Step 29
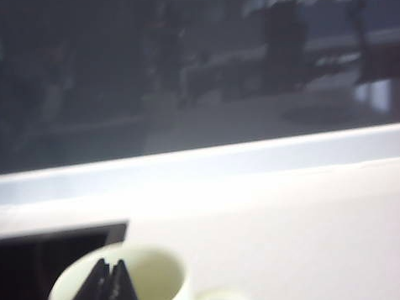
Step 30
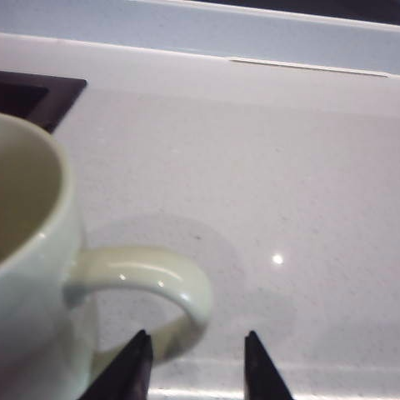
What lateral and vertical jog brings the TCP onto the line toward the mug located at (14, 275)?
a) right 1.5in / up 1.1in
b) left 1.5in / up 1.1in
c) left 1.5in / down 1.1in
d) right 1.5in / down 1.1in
b) left 1.5in / up 1.1in
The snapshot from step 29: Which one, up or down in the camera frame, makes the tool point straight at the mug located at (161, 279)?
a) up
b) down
b) down
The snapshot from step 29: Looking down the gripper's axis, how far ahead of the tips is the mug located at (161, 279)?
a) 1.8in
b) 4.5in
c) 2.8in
b) 4.5in
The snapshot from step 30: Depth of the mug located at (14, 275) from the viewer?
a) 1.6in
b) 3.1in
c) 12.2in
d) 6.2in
b) 3.1in
